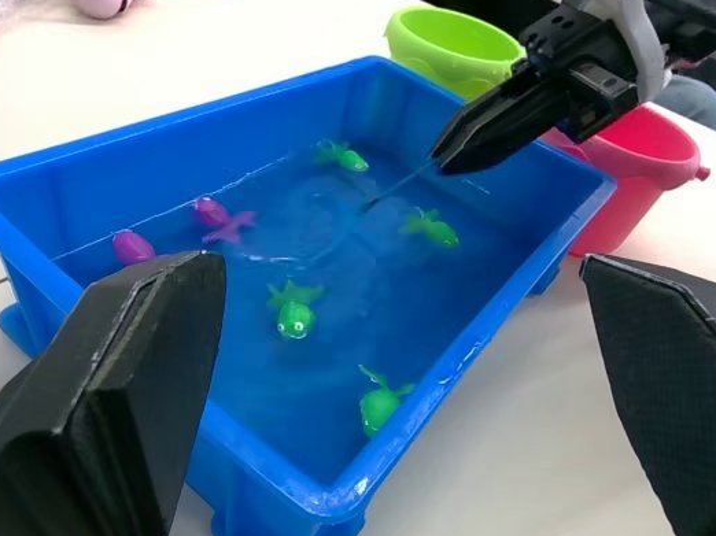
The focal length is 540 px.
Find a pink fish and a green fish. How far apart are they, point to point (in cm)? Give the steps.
Pink fish: at (133, 250), depth: about 25.8 cm
Green fish: at (295, 322), depth: about 26.4 cm
Difference in the image plane: about 8.5 cm
Depth difference = 26.4 - 25.8 = 0.6 cm
Straight-line distance = sqrt(difference in the image plane^2 + depth difference^2) = sqrt(8.5^2 + 0.6^2) = 8.5 cm
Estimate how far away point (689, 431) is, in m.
0.070
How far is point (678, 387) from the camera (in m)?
0.072
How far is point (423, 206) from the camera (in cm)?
37.6
